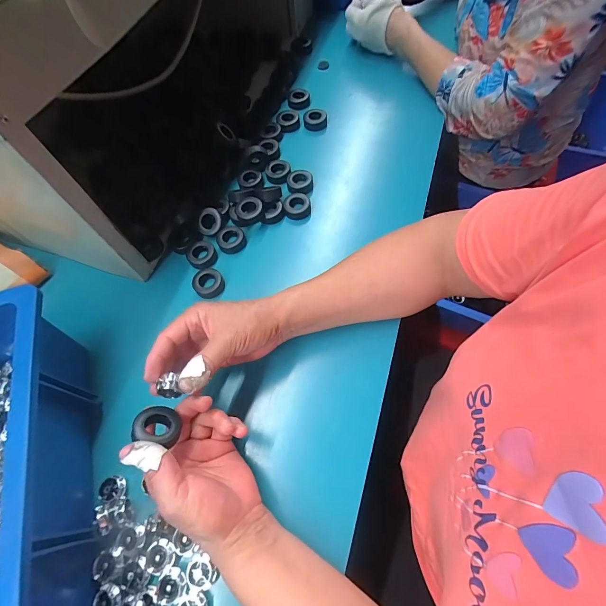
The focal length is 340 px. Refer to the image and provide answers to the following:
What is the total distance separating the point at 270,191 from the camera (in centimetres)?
47.5

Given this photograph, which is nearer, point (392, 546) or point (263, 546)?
point (263, 546)

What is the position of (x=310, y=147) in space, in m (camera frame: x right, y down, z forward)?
(0.012, -0.251, 0.549)

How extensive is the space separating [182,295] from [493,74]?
54.3cm

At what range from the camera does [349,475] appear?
34.3 centimetres

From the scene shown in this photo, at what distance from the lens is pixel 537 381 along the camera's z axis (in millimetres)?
219

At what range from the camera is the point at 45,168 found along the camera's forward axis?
11.77 inches

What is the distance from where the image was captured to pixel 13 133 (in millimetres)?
268

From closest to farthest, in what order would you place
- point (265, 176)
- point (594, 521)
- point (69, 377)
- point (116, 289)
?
point (594, 521), point (69, 377), point (116, 289), point (265, 176)

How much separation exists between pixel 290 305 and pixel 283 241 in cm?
14.6

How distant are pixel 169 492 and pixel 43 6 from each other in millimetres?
396

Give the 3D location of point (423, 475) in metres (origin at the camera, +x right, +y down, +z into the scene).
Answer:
(0.121, 0.174, 0.343)

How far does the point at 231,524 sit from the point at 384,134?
0.59 metres

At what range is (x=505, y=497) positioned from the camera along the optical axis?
0.21 metres

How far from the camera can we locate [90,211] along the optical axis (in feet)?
1.15

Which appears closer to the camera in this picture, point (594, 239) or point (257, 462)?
point (594, 239)

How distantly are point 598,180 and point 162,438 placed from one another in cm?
36.9

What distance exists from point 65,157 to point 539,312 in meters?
0.74

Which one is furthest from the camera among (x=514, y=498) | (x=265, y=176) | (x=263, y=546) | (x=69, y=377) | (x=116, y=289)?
(x=265, y=176)

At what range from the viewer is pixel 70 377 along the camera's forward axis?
34.3 cm

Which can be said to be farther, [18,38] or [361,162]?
[361,162]

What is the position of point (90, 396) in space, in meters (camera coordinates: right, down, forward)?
(-0.229, 0.101, 0.368)

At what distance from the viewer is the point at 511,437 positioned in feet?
0.72
